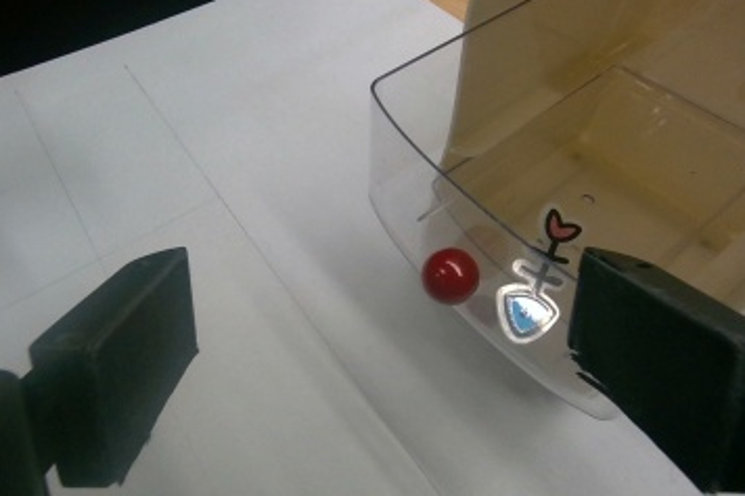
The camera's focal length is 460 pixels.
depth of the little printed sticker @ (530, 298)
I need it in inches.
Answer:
That's 6 in.
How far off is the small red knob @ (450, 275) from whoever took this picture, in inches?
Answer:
5 in or so.
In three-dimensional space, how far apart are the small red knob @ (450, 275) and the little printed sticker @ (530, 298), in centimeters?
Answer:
About 5 cm.
